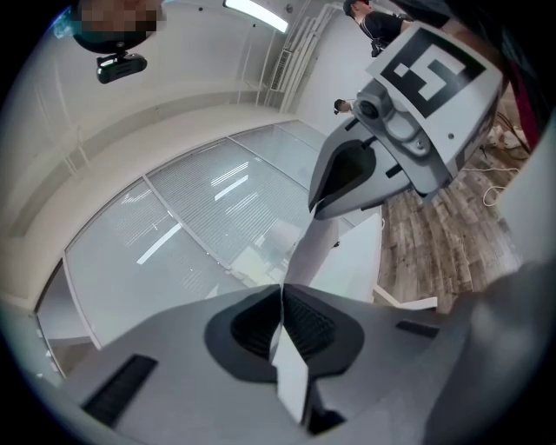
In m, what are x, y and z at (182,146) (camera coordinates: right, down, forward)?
(-0.963, -0.770, 1.016)

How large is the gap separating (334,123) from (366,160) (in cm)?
306.2

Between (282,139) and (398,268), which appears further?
(282,139)

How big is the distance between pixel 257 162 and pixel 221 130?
700mm

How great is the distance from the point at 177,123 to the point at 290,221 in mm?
1839

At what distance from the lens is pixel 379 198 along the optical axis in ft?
0.293

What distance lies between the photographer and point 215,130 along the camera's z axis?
4.201 feet

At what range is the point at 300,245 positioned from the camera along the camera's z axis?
13.2 centimetres

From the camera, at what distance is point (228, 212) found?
3.005 feet

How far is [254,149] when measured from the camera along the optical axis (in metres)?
1.355

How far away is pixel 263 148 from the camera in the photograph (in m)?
1.415

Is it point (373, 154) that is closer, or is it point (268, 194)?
point (373, 154)

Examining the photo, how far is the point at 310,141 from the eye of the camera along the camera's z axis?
1968mm

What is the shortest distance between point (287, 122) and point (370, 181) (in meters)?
2.767

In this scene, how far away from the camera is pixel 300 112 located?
2337 mm

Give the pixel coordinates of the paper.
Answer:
(302,261)

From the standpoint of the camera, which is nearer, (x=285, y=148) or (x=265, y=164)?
(x=265, y=164)

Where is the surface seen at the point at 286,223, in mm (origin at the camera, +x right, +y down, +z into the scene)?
(37, 0, 761)
